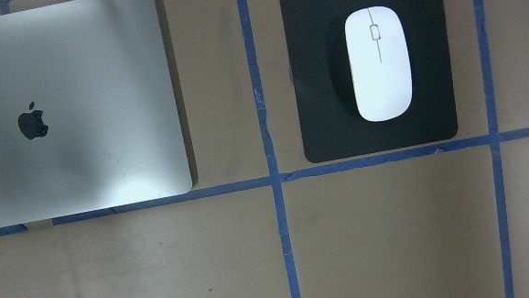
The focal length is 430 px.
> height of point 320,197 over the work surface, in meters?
0.000 m.
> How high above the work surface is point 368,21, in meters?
0.018 m.
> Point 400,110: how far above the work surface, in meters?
0.016 m.
